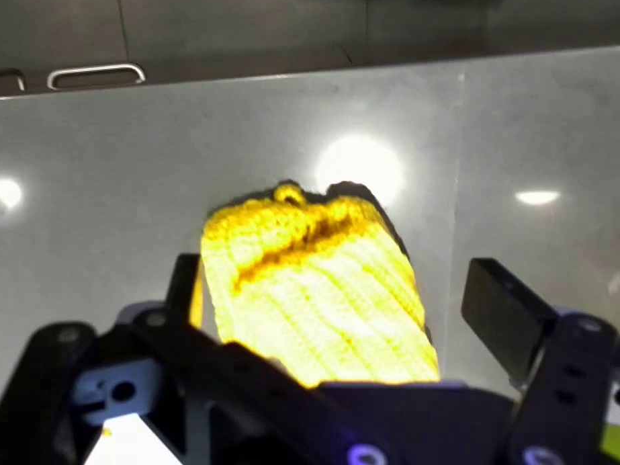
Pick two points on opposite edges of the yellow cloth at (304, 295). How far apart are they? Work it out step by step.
Real size ≈ 16.0 cm
Endpoints: (215, 317), (412, 269)
Size in the image = √((412 − 215)² + (317 − 269)²) = 203 px
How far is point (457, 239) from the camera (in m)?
0.375
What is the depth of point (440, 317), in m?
0.400
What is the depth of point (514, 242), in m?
0.368
